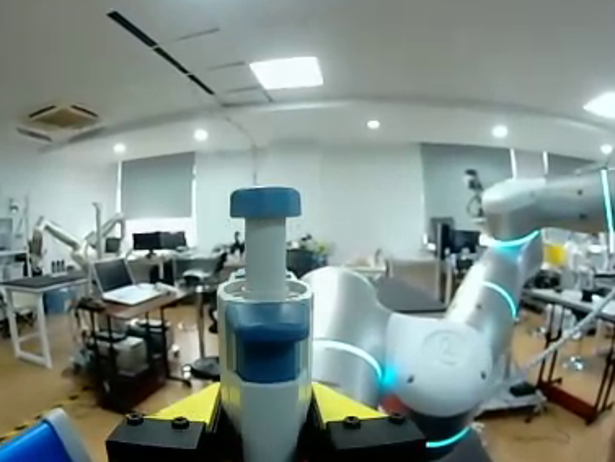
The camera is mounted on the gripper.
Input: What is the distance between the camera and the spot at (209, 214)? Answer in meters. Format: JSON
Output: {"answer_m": 5.53}
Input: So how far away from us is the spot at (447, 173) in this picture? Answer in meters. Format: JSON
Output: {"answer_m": 5.16}
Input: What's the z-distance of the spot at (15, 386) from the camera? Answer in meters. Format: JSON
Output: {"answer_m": 1.76}
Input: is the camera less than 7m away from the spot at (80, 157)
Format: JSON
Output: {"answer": true}
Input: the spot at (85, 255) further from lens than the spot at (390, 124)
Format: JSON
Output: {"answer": false}
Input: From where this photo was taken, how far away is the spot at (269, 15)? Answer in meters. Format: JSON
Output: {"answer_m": 2.06}
